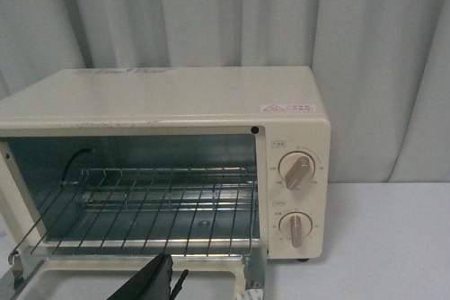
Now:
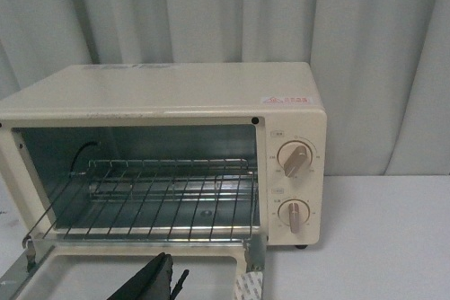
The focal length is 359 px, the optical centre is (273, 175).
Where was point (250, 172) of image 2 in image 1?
[249, 181]
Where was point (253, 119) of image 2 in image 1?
[253, 129]
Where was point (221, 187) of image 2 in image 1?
[219, 196]
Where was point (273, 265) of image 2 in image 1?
[274, 279]
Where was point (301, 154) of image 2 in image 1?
[303, 165]
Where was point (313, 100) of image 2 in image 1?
[317, 107]
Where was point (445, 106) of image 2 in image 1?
out of view
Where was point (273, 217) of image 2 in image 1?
[274, 230]
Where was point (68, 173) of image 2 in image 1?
[60, 183]
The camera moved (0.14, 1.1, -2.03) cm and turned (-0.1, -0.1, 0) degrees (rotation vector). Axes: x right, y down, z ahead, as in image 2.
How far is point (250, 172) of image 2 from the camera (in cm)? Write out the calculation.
In image 1: (249, 181)
Lens distortion: small
Corrected for the turn = (249, 181) rotated by (0.1, 0.1, 0) degrees = (250, 180)
Shift in y = 180 - 172 = 8 px, too small to triangulate
Depth by eye ~ 54.5 cm
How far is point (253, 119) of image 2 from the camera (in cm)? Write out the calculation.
In image 1: (253, 129)
Lens distortion: small
Corrected for the turn = (253, 129) rotated by (0.1, 0.1, 0) degrees = (254, 128)
Shift in y = 128 - 119 = 9 px, too small to triangulate
Depth by eye ~ 34.1 cm
